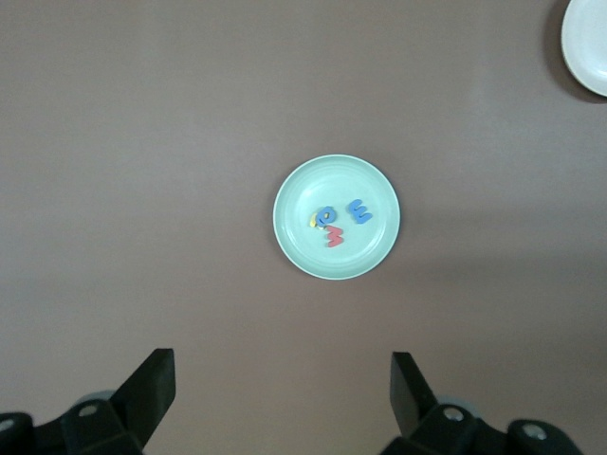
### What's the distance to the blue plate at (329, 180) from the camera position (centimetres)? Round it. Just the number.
59

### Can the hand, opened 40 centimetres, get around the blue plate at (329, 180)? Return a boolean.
true

